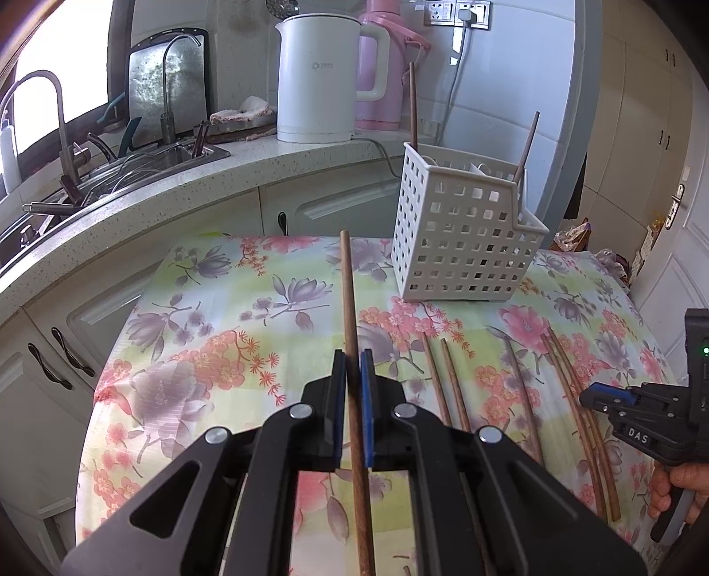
Camera-to-sink at (133, 164) range?
about 0.461m

For the pink flask at (396, 79) and the white kettle at (317, 75), whose distance to the camera is larger?
the pink flask

Along the viewing direction, how far away is the floral bench at (200, 319)?
about 0.249m

Estimate how far from the lens the surface at (417, 355) is.
about 0.241m

What is the distance between the camera and the surface at (583, 256)?
about 0.424m

What's the camera depth reading for the surface at (147, 195)?
about 0.264m

What depth does the camera see the surface at (360, 62) at?
about 0.442m

